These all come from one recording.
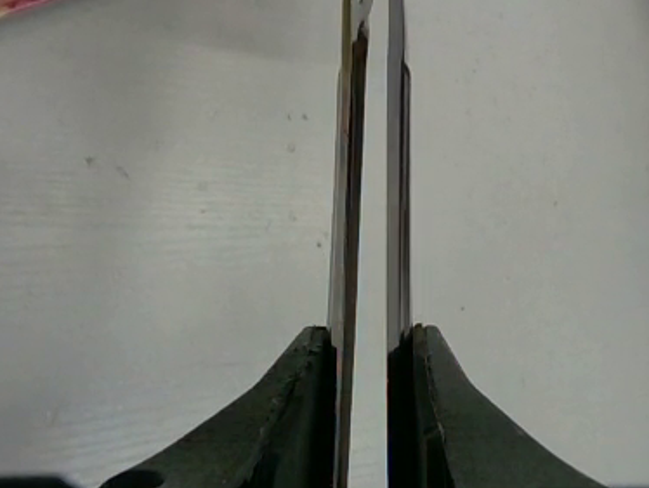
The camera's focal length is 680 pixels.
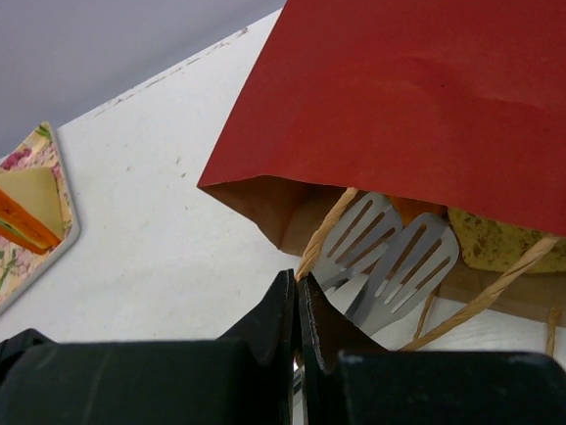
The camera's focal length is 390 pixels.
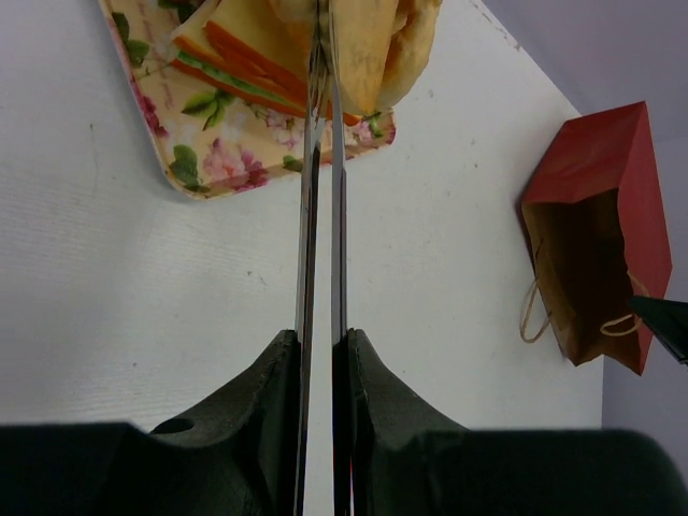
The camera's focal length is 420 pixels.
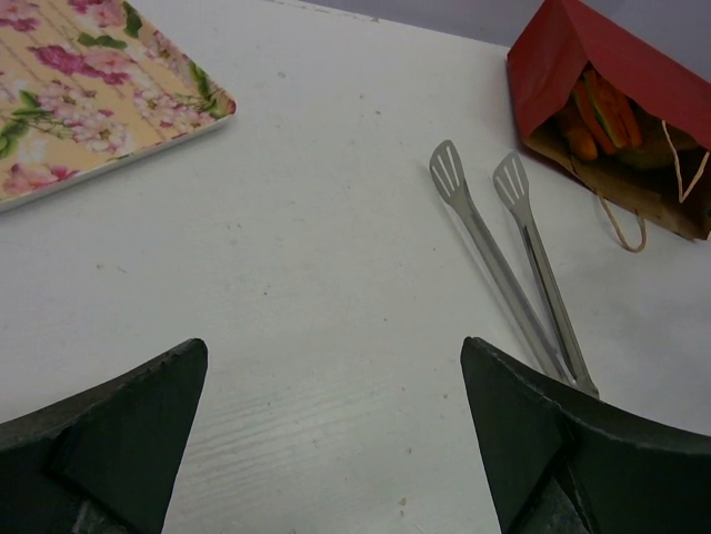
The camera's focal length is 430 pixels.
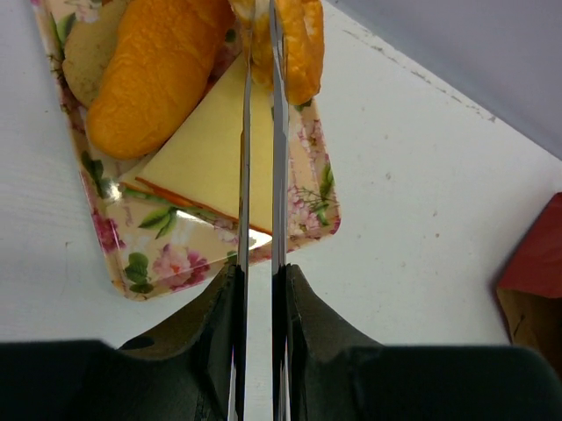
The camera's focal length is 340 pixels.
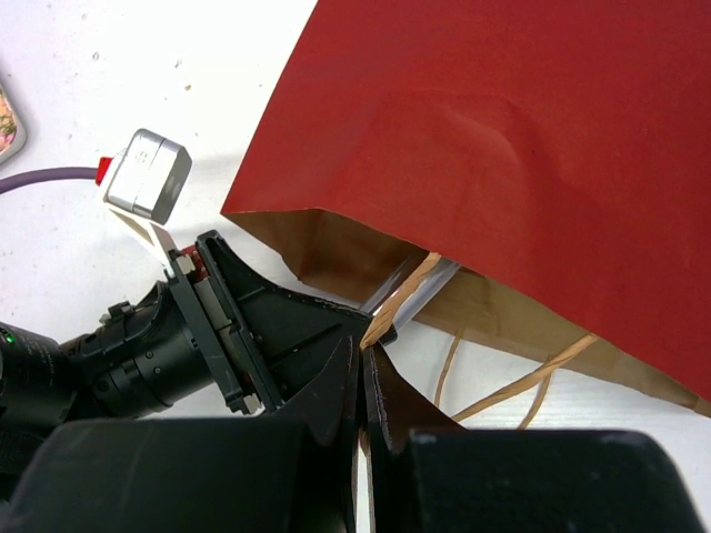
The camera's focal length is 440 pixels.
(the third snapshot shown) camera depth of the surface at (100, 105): 0.223 metres.
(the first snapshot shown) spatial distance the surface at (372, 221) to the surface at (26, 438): 0.166 metres.
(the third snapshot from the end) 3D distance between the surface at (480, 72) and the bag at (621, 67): 0.193 metres.
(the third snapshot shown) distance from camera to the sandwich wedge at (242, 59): 0.231 metres.
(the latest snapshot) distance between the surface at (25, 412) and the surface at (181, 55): 0.346 metres.
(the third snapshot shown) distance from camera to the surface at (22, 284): 0.200 metres.
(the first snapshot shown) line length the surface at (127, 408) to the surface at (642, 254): 0.333 metres.
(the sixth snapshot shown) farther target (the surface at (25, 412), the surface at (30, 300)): The surface at (30, 300).
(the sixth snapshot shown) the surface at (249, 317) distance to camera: 0.223 metres.
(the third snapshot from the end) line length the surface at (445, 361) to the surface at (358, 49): 0.406 metres.
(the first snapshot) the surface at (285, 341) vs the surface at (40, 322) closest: The surface at (40, 322).
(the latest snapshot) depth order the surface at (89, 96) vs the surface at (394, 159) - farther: The surface at (89, 96).
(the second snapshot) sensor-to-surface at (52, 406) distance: 0.031 metres.
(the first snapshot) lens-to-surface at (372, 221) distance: 0.328 metres.
